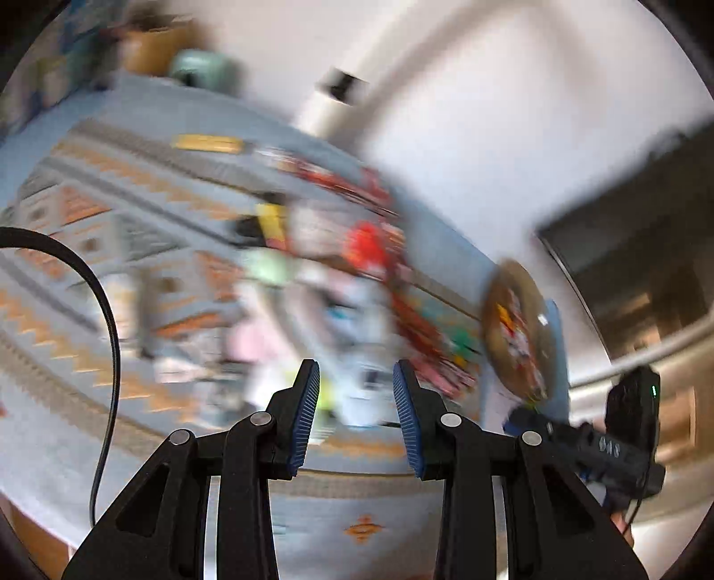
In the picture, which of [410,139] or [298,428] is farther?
[410,139]

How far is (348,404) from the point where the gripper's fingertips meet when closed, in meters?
0.08

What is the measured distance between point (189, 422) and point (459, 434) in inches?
7.96

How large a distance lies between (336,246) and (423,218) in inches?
7.39

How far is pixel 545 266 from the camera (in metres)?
0.52

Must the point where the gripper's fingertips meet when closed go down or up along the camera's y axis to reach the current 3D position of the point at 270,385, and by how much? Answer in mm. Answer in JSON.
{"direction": "down", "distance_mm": 33}

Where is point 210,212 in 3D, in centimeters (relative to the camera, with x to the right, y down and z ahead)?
(-14.5, -8.6, 24.2)

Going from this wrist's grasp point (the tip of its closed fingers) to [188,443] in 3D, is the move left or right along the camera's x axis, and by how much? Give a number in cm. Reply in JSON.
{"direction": "left", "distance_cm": 4.8}

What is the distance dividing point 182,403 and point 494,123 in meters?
0.48

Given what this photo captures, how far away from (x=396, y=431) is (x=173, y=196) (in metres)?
0.34

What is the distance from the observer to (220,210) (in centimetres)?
24.8

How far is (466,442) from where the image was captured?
0.06m

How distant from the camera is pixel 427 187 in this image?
421 mm

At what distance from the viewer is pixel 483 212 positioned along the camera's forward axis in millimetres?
441

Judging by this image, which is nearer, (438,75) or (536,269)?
(438,75)

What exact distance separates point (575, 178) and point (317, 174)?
1.348 feet

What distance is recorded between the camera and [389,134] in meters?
0.35

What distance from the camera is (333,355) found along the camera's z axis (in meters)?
0.20

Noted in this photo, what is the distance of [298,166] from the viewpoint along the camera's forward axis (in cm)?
27.5

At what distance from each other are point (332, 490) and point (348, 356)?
0.14 m

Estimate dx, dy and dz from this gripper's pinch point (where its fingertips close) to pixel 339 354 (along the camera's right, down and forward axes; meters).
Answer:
(-0.010, 0.007, 0.066)

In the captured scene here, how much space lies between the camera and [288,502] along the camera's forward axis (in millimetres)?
189

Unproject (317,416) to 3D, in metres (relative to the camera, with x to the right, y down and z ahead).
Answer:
(-0.030, 0.095, 0.206)

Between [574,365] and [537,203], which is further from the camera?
[574,365]

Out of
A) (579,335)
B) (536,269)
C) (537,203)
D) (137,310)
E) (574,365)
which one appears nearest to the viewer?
(137,310)

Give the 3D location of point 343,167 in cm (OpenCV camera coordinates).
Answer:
(-1.2, -15.9, 31.3)

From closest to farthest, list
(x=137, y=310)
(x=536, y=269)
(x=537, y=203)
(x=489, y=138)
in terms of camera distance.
(x=137, y=310)
(x=489, y=138)
(x=537, y=203)
(x=536, y=269)
